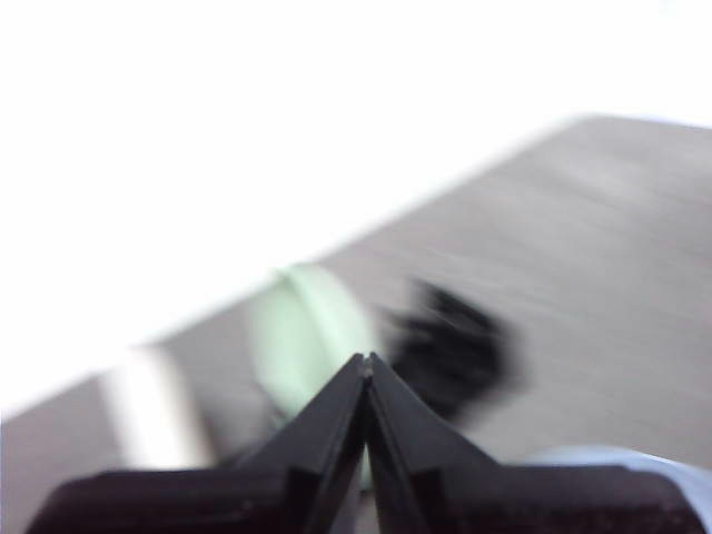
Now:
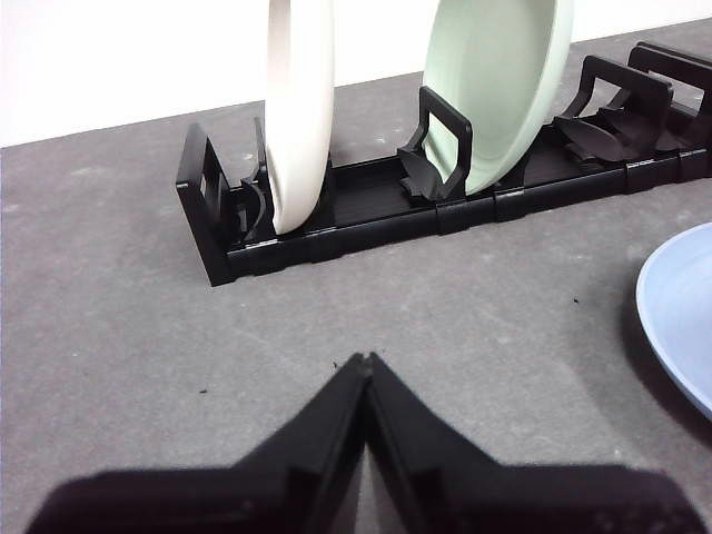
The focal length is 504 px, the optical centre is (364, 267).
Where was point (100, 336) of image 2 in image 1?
out of view
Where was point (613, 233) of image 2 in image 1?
hidden
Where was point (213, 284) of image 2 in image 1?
out of view
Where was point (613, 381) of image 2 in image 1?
out of view
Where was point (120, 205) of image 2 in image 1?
out of view
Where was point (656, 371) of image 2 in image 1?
out of view
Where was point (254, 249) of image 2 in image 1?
out of view
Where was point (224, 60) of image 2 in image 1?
[58, 343]
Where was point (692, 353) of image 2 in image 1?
out of view
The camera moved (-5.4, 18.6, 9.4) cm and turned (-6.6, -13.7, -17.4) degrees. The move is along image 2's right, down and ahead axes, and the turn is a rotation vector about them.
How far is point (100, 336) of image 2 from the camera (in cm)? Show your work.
Same point in image 1: out of view, so can't triangulate
Depth by eye ≈ 32.5 cm
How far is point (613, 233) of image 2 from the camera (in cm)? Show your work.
Same point in image 1: hidden, so can't triangulate
Depth by eye ≈ 35.1 cm
